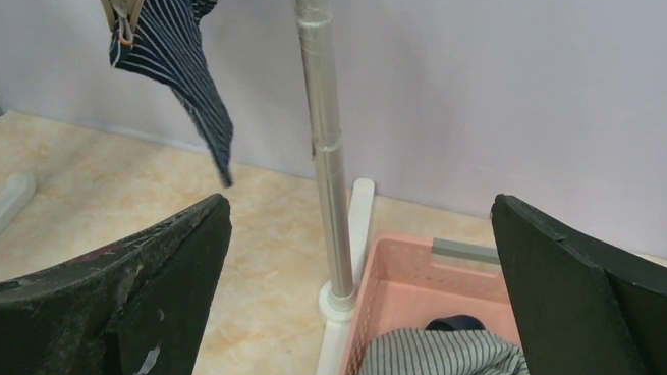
1. Camera view: the pink basket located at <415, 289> left or right of the gripper? Answer in JSON.
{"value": "right"}
2. The gripper tips — how far from the grey-white striped garment located at <412, 356> in millimetres? Answer in JSON.
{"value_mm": 273}
3. how far till the fingertips are even with the pink basket
Answer in millimetres. Answer in JSON.
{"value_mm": 125}
